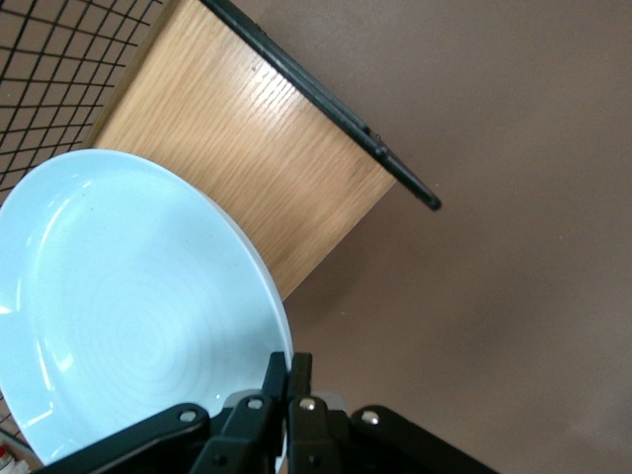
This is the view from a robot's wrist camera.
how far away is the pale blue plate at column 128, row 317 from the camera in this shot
Approximately 0.200 metres.
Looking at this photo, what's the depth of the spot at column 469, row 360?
Approximately 0.434 metres.
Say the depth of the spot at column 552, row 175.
Approximately 0.361 metres.
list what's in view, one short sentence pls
There's a light blue plate, a black gripper, a wooden surface with a black bar along its edge, a black wire grid and a plain brownish surface.
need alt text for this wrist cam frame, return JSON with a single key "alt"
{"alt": "A black gripper holding the rim of a pale blue plate, with a wooden surface and black wire grid behind it"}
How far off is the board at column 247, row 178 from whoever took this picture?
Approximately 0.223 metres.
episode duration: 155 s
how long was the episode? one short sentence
The episode lasted 155 s.
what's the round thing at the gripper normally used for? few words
serving or eating food
